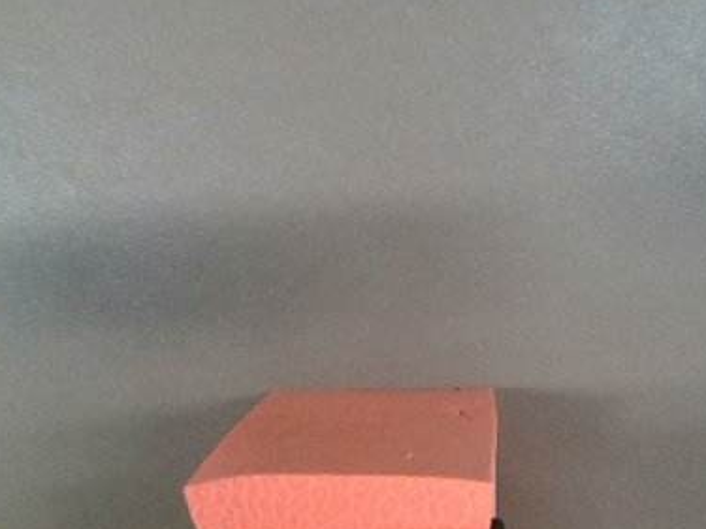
[request] From the camera, how far is the spot at pixel <599, 362>? Use centimetres.
[reply] 18 cm
[request] For this image, determine the depth of the spot at pixel <381, 100>. Use centimetres.
[reply] 18 cm
[request] Is distance camera to the spot at pixel <426, 296> smaller than 40 cm? Yes or no?
[reply] yes
[request] So how far away from us is the spot at pixel <187, 100> in this picture? Use centimetres.
[reply] 19 cm
